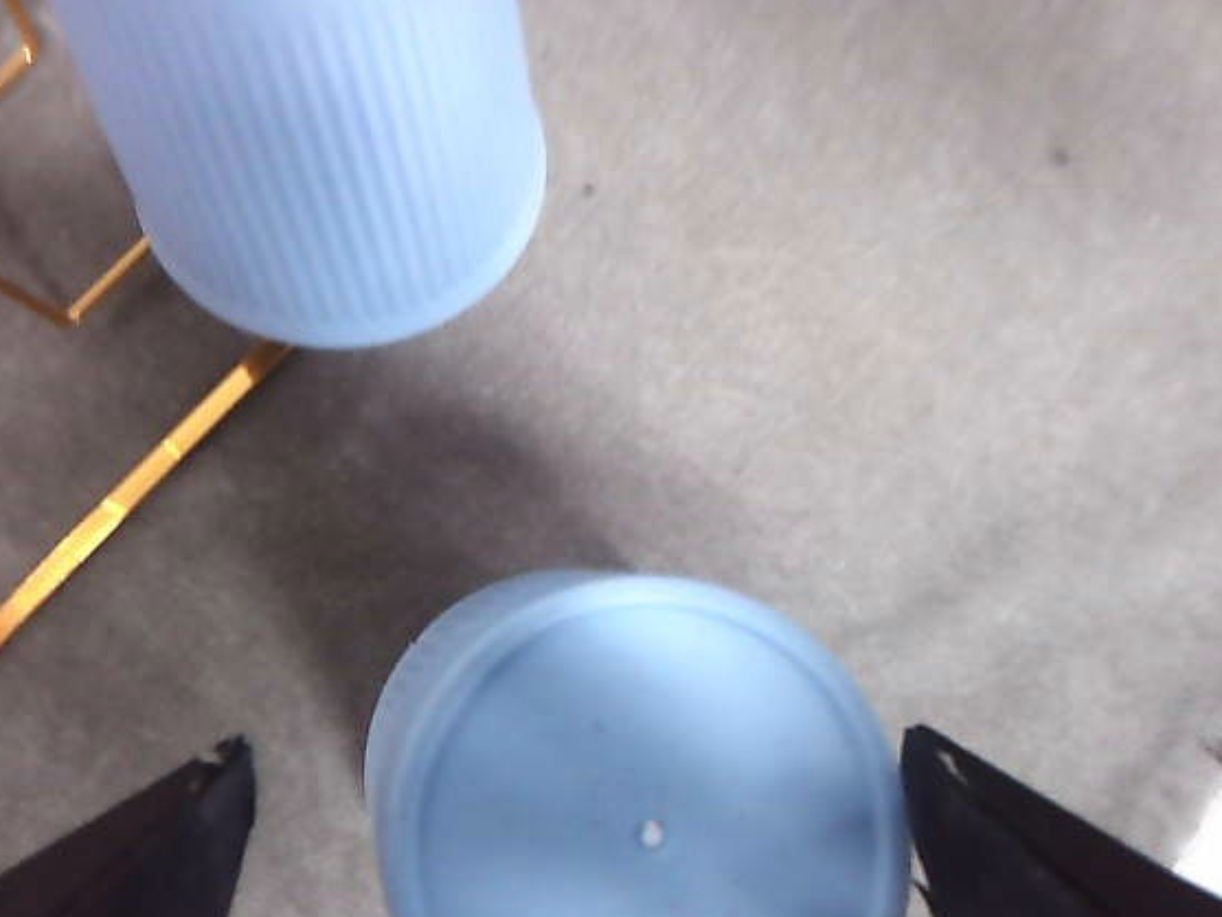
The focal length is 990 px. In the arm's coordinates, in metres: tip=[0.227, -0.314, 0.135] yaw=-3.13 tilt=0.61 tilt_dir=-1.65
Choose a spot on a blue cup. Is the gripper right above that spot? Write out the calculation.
Blue cup: at (332, 154)
Going straight down, the gripper lands at: (588, 762)
Offset right in the image ≈ -0.038 m
Offset up in the image ≈ 0.089 m
Image right, in the arm's axes = (cos(yaw), sin(yaw)) = (cos(-3.13), sin(-3.13)) = (-1.000, -0.012)
Image up, in the arm's axes = (-sin(yaw), cos(yaw)) = (0.012, -1.000)
Move = offset right * image right + offset up * image up = -0.038 * (-1.000, -0.012) + 0.089 * (0.012, -1.000) = (0.039, -0.089) m
New position = tip + move = (0.227, -0.314) + (0.039, -0.089) = (0.266, -0.403) m
Length of the move = sqrt(0.039^2 + (-0.089)^2) = 0.097 m
Lined up (within 0.02 m)? 0.097 >= 0.02, so no
